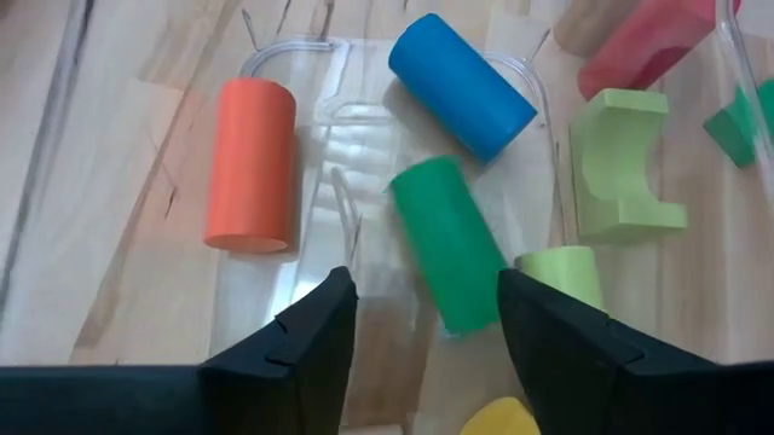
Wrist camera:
- Which direction in the camera image, left or right, would you advise sending the gripper so it ends up farther from the orange cylinder at (249, 163)?
= right
- After a vertical flip of this frame, where would the orange cylinder at (249, 163) appear: left or right?
= left
- If objects in the photo were listed from top to bottom, which of the orange cylinder at (249, 163) or the blue cylinder at (461, 88) would come earlier?
= the blue cylinder
- Scrolling through this picture from its upper end, which of the green cylinder at (450, 242) or the blue cylinder at (461, 88) do you come across first?
= the blue cylinder
